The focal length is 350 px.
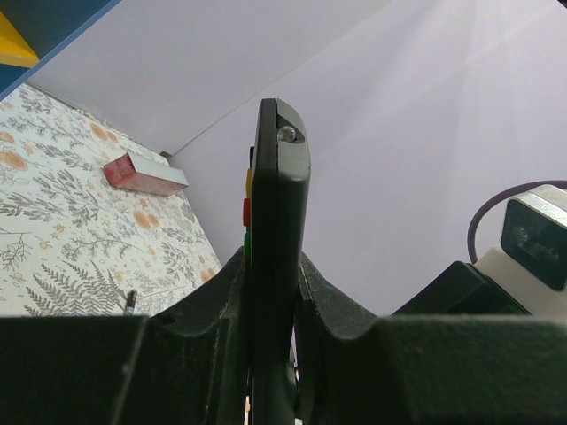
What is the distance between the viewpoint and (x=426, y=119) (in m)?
0.796

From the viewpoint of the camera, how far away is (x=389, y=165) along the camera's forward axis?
0.805 metres

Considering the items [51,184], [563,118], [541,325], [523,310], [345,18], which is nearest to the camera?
[541,325]

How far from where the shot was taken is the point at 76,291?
390 mm

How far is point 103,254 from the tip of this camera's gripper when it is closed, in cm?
39.6

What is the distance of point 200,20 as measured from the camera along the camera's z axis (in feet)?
2.126

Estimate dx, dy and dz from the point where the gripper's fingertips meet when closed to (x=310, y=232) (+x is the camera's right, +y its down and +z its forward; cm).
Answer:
(8.2, 2.2, 68.3)

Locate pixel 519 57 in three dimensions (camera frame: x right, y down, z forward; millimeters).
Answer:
(539, -352, 760)

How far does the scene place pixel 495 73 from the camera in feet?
2.522

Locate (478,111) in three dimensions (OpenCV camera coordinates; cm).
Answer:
(45.1, -23.3, 76.6)

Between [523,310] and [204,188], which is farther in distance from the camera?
[204,188]

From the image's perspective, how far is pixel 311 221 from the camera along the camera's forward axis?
83.6cm

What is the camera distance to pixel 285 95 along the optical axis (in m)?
0.906

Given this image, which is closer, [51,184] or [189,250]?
[51,184]

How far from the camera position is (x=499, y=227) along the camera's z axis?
2.378 feet

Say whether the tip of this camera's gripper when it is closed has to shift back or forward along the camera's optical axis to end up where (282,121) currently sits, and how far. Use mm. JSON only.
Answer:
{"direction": "back", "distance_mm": 55}

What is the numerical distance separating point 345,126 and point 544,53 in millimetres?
448

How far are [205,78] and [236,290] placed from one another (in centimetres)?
78.1

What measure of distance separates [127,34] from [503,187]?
2.605 feet

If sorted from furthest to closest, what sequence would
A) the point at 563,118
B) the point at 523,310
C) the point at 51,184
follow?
the point at 563,118 → the point at 51,184 → the point at 523,310

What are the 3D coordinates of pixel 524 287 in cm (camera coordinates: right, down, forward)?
(13.4, 3.9, 18.5)

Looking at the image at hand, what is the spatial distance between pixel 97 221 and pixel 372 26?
2.587ft

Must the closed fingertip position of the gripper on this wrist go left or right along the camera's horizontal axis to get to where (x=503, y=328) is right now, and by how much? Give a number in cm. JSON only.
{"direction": "right", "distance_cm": 2.3}

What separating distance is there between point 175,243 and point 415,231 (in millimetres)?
513

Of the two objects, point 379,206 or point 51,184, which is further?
point 379,206

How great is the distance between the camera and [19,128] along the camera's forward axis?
1.523ft

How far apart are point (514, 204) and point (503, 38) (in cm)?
80.8
